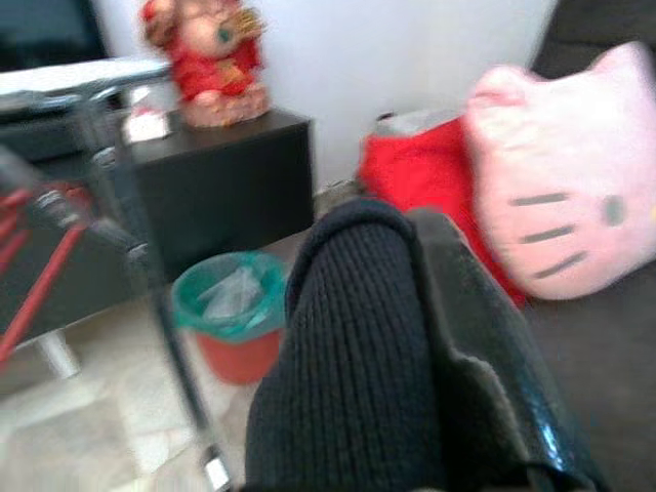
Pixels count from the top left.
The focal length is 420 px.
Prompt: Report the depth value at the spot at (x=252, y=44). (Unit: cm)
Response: 115.4 cm

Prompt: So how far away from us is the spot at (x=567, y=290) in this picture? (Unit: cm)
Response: 61.4 cm

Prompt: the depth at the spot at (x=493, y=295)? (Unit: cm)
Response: 6.5 cm

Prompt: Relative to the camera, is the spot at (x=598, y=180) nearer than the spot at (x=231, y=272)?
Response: Yes

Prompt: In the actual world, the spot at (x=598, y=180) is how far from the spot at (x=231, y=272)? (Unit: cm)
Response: 81.1 cm

